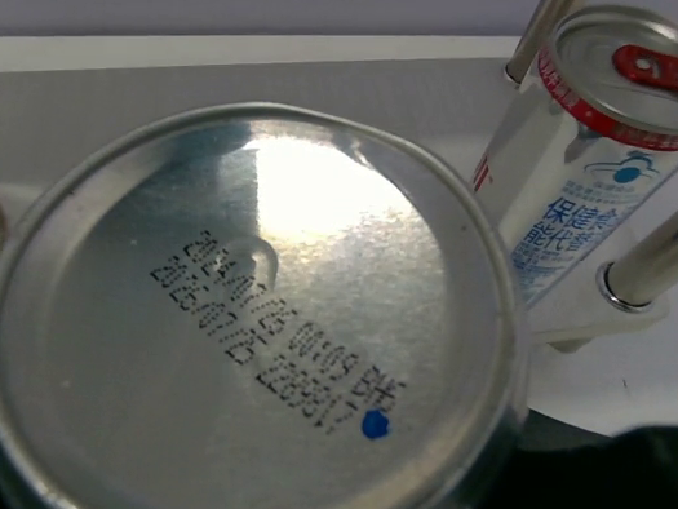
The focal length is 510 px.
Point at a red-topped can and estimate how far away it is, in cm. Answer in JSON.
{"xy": [620, 98], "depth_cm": 13.3}
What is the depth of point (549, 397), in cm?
29.3
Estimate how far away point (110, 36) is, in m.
0.427
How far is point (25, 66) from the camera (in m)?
0.392
